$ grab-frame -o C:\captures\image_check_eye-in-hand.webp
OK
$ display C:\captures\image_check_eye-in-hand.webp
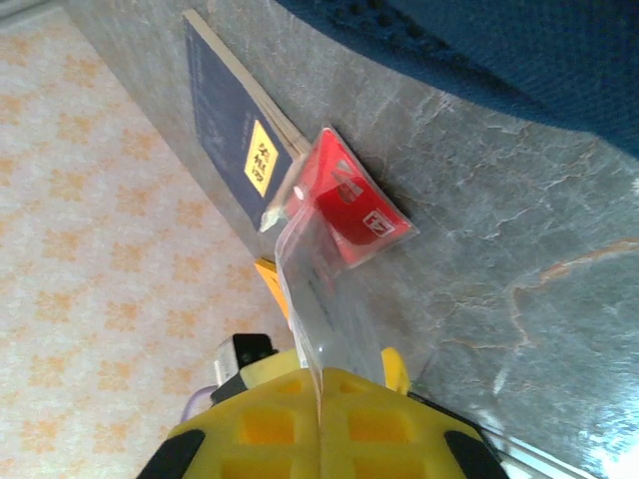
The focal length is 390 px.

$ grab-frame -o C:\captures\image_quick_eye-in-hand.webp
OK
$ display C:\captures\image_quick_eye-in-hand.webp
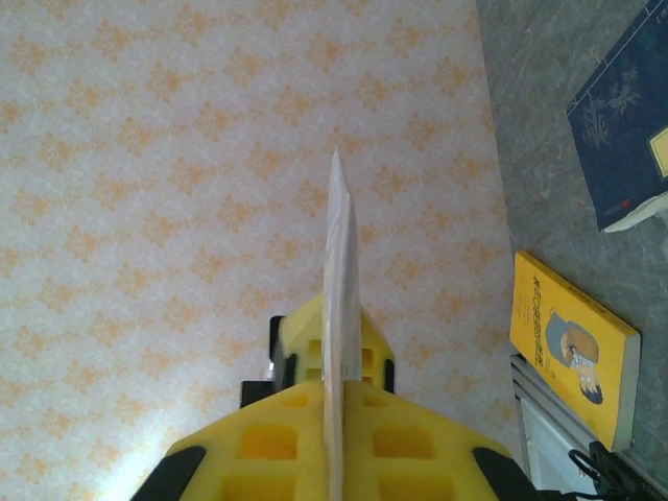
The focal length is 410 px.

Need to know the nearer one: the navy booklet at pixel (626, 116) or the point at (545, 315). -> navy booklet at pixel (626, 116)
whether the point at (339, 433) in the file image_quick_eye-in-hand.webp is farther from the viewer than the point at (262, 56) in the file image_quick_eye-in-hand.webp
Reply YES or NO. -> NO
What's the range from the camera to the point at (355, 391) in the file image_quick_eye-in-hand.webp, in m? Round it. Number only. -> 0.08
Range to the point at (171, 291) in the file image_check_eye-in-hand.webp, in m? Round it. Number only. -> 0.65
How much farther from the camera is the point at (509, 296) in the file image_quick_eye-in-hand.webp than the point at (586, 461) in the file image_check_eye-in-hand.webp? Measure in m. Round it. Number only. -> 0.42
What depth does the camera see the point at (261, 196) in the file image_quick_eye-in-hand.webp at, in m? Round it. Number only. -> 0.64
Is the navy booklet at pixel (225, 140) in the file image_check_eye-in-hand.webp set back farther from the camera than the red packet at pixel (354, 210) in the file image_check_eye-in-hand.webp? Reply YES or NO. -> YES
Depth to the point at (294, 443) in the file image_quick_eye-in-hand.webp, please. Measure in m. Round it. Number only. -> 0.07
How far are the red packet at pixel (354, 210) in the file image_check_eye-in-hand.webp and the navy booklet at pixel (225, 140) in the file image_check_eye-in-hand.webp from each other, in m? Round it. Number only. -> 0.16
